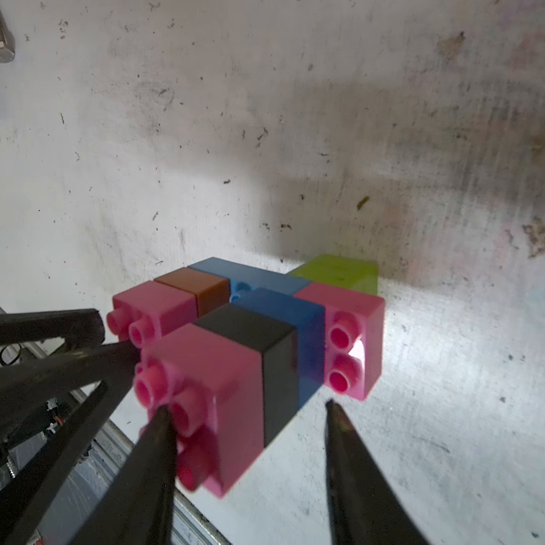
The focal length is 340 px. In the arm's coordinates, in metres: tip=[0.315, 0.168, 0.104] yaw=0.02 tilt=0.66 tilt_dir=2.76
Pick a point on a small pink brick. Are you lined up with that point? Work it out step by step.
Small pink brick: at (355, 311)
Where the gripper would land, going straight down: (255, 426)
Offset right in the picture ≈ 0.009 m
Offset up in the picture ≈ 0.016 m
Picture right, in the arm's axes = (cos(yaw), sin(yaw)) = (cos(0.02), sin(0.02)) = (1.000, 0.020)
Picture up, in the arm's axes = (-sin(yaw), cos(yaw)) = (-0.020, 1.000)
Move = offset right * picture right + offset up * picture up = 0.009 * (1.000, 0.020) + 0.016 * (-0.020, 1.000) = (0.009, 0.016) m
Goal = tip + move = (0.315, 0.168) + (0.009, 0.016) = (0.324, 0.184) m
Distance to move = sqrt(0.009^2 + 0.016^2) = 0.018 m
Lined up (within 0.02 m)? 0.018 < 0.02, so yes
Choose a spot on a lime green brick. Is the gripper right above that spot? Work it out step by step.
Lime green brick: at (334, 270)
Where the gripper would land, going straight down: (255, 426)
Offset right in the picture ≈ -0.015 m, ignoring height (the point only appears right of the landing spot because of the viewpoint)
Offset up in the picture ≈ 0.015 m
Picture right, in the arm's axes = (cos(yaw), sin(yaw)) = (cos(0.02), sin(0.02)) = (1.000, 0.020)
Picture up, in the arm's axes = (-sin(yaw), cos(yaw)) = (-0.020, 1.000)
Move = offset right * picture right + offset up * picture up = -0.015 * (1.000, 0.020) + 0.015 * (-0.020, 1.000) = (-0.015, 0.015) m
Goal = tip + move = (0.315, 0.168) + (-0.015, 0.015) = (0.300, 0.183) m
Distance to move = sqrt((-0.015)^2 + 0.015^2) = 0.021 m
Lined up (within 0.02 m)? 0.021 >= 0.02, so no
